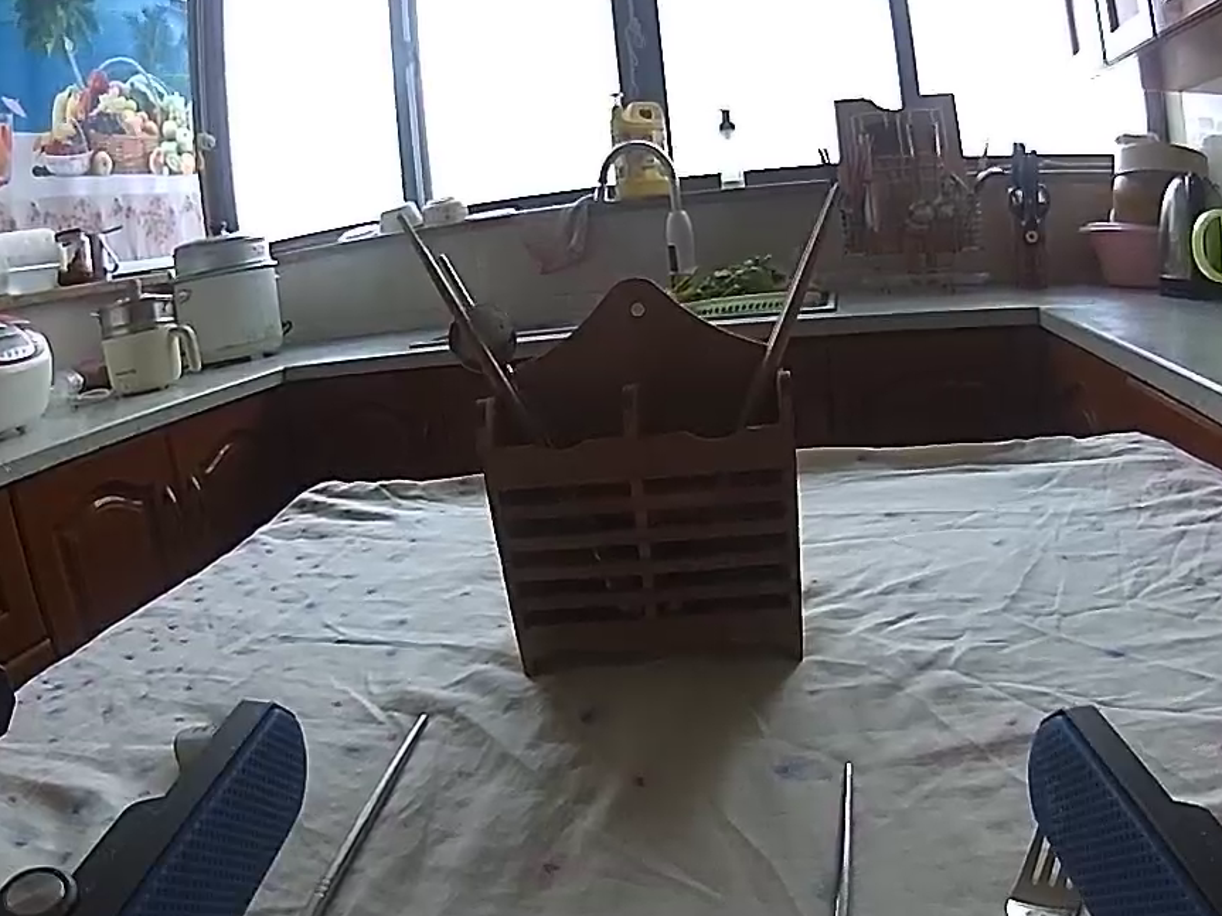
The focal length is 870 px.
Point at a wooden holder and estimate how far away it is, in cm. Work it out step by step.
Location: (654, 534)
Endpoints: (627, 282), (652, 655)
Size in the image = √((652 − 627)² + (655 − 282)²) = 374 px
Real size ≈ 19.0 cm
Depth = focal length × real size ÷ size in the image = 870 × 19.0 ÷ 374 = 44.2 cm
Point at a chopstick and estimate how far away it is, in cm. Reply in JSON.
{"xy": [324, 892], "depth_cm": 26.4}
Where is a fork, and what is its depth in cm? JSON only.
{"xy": [1040, 905], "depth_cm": 22.6}
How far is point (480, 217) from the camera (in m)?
2.073
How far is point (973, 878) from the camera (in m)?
0.246
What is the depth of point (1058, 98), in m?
1.881
